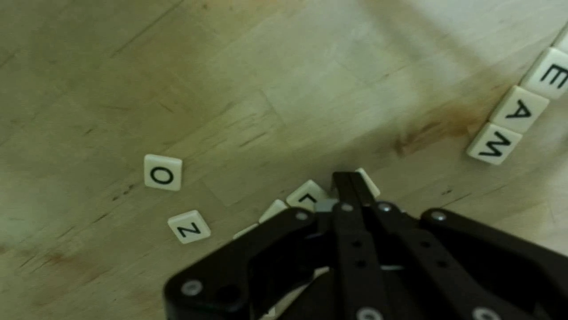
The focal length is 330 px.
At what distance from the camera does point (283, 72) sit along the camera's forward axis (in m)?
0.15

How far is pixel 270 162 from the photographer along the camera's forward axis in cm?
17.0

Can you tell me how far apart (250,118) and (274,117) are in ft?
0.04

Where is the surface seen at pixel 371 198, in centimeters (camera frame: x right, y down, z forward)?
(3.6, 1.6, 13.9)

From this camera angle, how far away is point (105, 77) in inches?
5.80

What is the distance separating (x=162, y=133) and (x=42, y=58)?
58 mm

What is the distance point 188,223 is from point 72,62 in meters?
0.10

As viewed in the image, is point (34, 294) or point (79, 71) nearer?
point (79, 71)

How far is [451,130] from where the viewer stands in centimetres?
16.0

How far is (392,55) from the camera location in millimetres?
142

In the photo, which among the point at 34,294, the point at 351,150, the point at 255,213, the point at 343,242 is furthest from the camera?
the point at 34,294

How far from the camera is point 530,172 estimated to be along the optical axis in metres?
0.17

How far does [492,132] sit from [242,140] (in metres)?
0.12

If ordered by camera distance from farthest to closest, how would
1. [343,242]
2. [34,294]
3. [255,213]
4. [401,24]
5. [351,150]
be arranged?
[34,294] → [255,213] → [351,150] → [401,24] → [343,242]

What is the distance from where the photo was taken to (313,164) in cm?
17.0

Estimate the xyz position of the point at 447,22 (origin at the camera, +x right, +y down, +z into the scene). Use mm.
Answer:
(67, -58, 135)

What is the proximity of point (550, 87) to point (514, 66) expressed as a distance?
1.9 cm

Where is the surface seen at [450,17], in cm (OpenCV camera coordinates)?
(6.7, -5.9, 13.4)

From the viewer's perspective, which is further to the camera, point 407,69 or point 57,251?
point 57,251

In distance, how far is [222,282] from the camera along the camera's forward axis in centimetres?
8.7

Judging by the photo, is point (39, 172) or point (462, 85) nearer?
point (462, 85)

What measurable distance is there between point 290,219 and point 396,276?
0.04 meters

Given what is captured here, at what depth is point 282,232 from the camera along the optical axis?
11.0 cm
